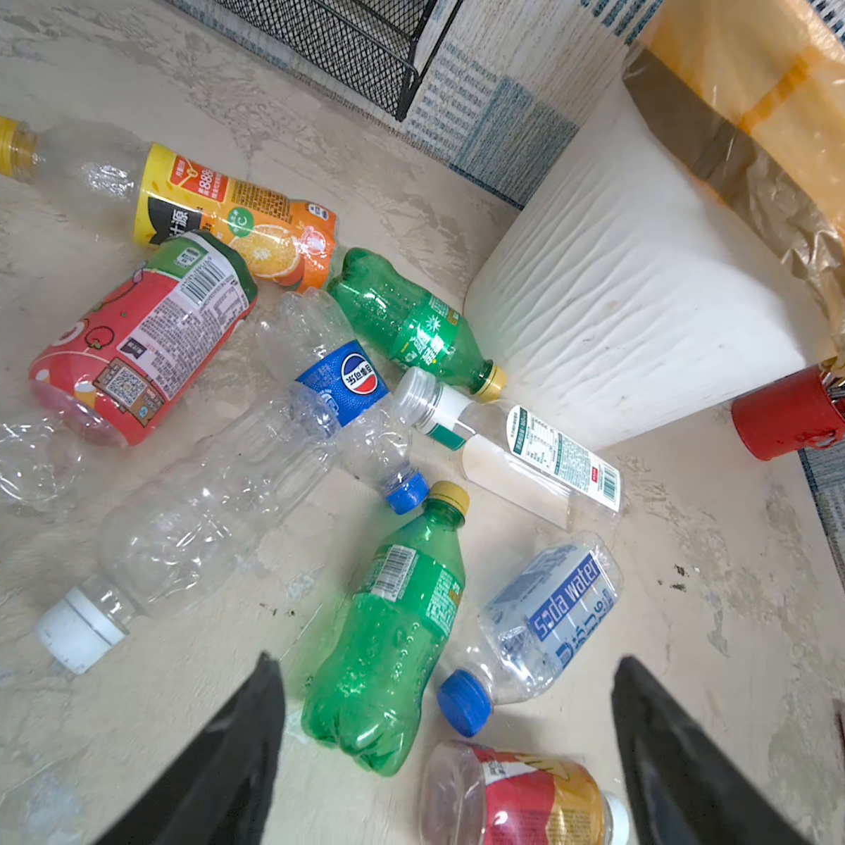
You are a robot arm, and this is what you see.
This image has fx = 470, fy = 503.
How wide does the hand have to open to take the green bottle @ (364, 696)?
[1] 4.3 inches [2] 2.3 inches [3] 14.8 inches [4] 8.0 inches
[2] 2.3 inches
